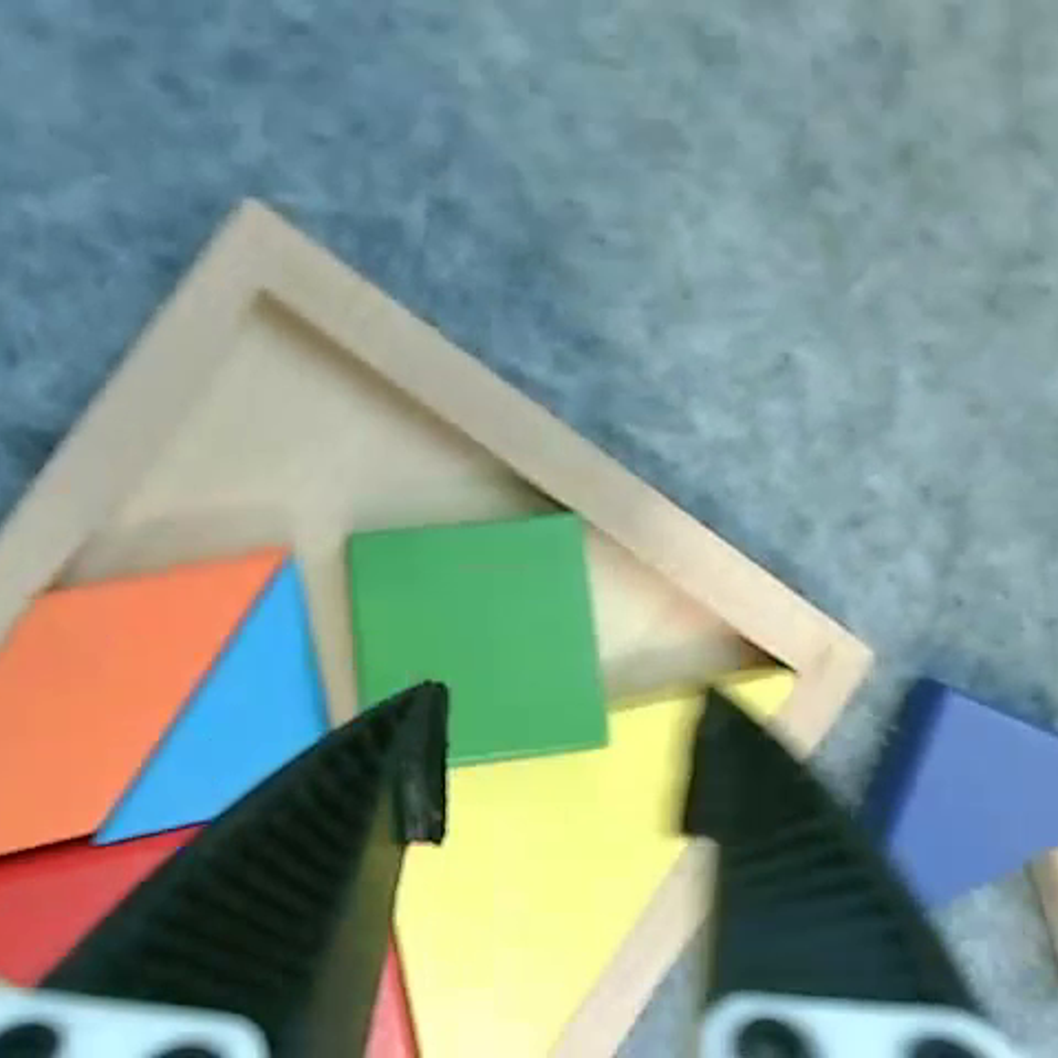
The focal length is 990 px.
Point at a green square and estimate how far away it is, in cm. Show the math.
Pixel: (477, 635)
Opposite edges: (465, 524), (487, 761)
Span in pixels = sqrt((487 - 465)^2 + (761 - 524)^2) = 238 px
True span: about 3.6 cm
Depth = focal length * true span / span in pixels = 990 * 3.6 / 238 = 15.0 cm
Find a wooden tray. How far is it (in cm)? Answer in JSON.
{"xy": [98, 455], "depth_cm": 14.1}
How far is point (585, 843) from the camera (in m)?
0.156
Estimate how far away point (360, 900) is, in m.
0.094
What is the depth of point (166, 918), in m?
0.083
